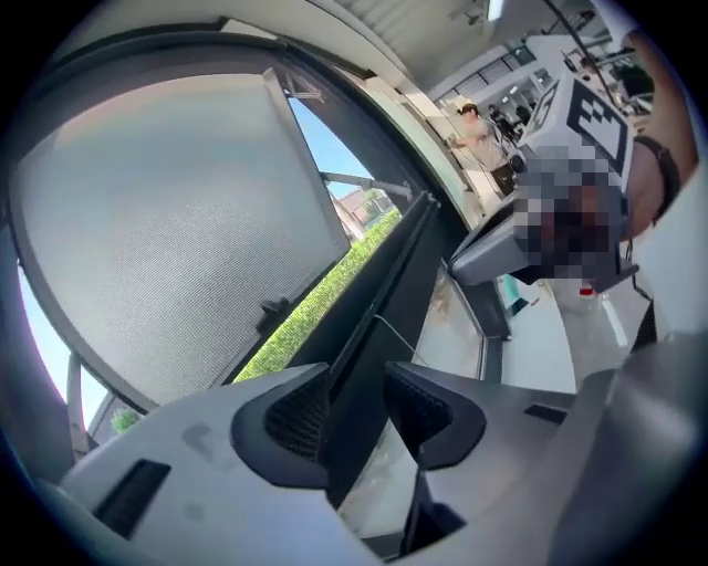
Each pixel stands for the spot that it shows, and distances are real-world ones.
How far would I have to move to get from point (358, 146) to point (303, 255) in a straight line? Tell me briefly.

Point (303, 255) lies at a distance from point (358, 146) of about 37.9cm.

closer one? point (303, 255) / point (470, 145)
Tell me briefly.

Depth-wise, of point (303, 255) and point (470, 145), the nearer is point (303, 255).

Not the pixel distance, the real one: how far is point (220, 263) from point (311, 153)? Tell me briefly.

The distance of point (220, 263) from point (311, 153) is about 45.2cm.

